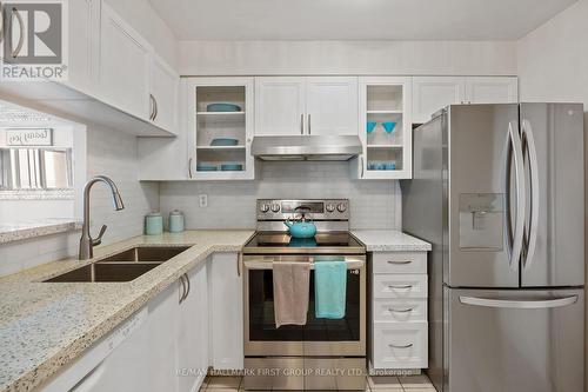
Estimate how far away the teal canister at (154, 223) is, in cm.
251.8
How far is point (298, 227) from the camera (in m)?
2.447
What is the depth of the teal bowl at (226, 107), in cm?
257.0
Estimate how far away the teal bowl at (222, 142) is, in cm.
257.8
